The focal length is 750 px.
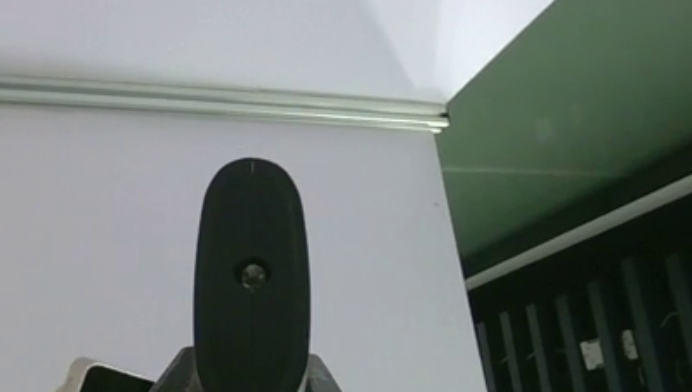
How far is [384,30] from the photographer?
945mm

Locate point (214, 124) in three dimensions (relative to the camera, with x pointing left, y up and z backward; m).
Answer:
(0.179, 0.096, -1.010)

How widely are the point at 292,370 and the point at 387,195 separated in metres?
0.991

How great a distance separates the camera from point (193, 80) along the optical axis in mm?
973

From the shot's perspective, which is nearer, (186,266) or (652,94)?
(186,266)

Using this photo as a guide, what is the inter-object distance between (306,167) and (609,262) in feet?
6.112

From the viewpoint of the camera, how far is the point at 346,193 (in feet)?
3.460

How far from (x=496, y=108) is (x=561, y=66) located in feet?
0.701

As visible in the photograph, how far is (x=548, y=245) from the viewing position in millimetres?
2550

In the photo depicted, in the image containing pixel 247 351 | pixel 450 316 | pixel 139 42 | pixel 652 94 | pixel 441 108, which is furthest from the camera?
pixel 652 94

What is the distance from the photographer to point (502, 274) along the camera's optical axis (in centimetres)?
265.4

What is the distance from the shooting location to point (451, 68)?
1057 millimetres

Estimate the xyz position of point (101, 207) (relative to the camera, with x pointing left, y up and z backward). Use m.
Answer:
(0.302, -0.013, -0.900)

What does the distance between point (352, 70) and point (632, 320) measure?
1794 millimetres

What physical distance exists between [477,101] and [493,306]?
988 millimetres

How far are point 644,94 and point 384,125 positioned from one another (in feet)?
4.340

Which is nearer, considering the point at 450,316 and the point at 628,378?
the point at 450,316

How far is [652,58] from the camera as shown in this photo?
2.029 m

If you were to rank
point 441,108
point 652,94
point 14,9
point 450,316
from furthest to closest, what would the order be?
point 652,94 > point 441,108 > point 450,316 > point 14,9

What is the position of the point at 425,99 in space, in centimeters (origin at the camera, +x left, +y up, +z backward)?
(-11.1, 13.6, -112.4)

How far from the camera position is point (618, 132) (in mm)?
2371

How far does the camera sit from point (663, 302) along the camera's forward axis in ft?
8.285
